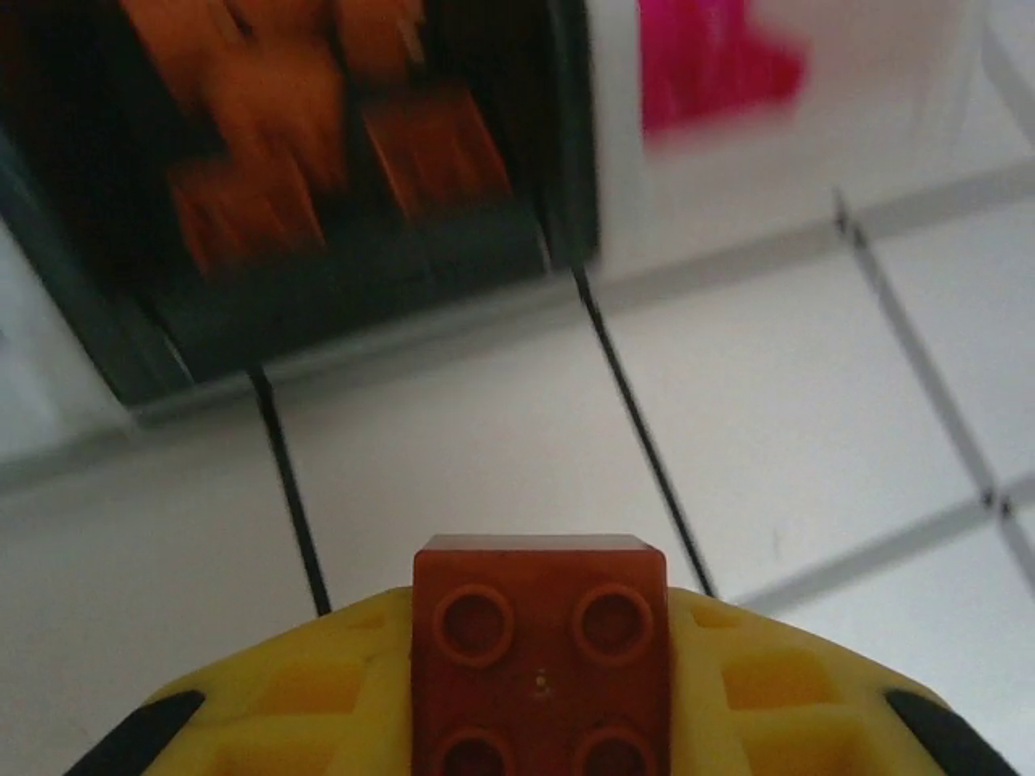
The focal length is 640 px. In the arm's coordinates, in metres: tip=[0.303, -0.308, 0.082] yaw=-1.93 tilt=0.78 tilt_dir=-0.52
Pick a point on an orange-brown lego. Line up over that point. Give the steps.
Orange-brown lego: at (537, 649)
Spot straight below the gripper: (524, 624)
Error right in the picture ~ -0.002 m
Error up in the picture ~ -0.002 m
Picture right, in the arm's axes = (cos(yaw), sin(yaw)) = (cos(-1.93), sin(-1.93)) = (-0.352, -0.936)
Picture up, in the arm's axes = (-sin(yaw), cos(yaw)) = (0.936, -0.352)
Move = error right * picture right + error up * picture up = -0.002 * (-0.352, -0.936) + (-0.002) * (0.936, -0.352) = (-0.001, 0.003) m
New position = tip + move = (0.303, -0.308) + (-0.001, 0.003) = (0.302, -0.305) m
Distance to move = sqrt((-0.001)**2 + 0.003**2) = 0.003 m
Lined up before moving (within 0.02 m)? 0.003 < 0.02, so yes
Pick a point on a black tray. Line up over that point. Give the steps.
Black tray: at (374, 275)
Spot straight below the gripper: (524, 624)
Error right in the picture ~ -0.028 m
Error up in the picture ~ 0.076 m
Picture right, in the arm's axes = (cos(yaw), sin(yaw)) = (cos(-1.93), sin(-1.93)) = (-0.352, -0.936)
Picture up, in the arm's axes = (-sin(yaw), cos(yaw)) = (0.936, -0.352)
Move = error right * picture right + error up * picture up = -0.028 * (-0.352, -0.936) + 0.076 * (0.936, -0.352) = (0.081, -0.001) m
New position = tip + move = (0.303, -0.308) + (0.081, -0.001) = (0.384, -0.309) m
Distance to move = sqrt(0.081**2 + (-0.001)**2) = 0.081 m
Lined up before moving (within 0.02 m)? 0.081 >= 0.02, so no
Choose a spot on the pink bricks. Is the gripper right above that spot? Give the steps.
Pink bricks: at (712, 67)
Spot straight below the gripper: (524, 624)
Error right in the picture ~ 0.070 m
Error up in the picture ~ 0.163 m
Picture right, in the arm's axes = (cos(yaw), sin(yaw)) = (cos(-1.93), sin(-1.93)) = (-0.352, -0.936)
Picture up, in the arm's axes = (-sin(yaw), cos(yaw)) = (0.936, -0.352)
Move = error right * picture right + error up * picture up = 0.070 * (-0.352, -0.936) + 0.163 * (0.936, -0.352) = (0.128, -0.123) m
New position = tip + move = (0.303, -0.308) + (0.128, -0.123) = (0.431, -0.431) m
Distance to move = sqrt(0.128**2 + (-0.123)**2) = 0.178 m
Lined up (within 0.02 m)? 0.178 >= 0.02, so no
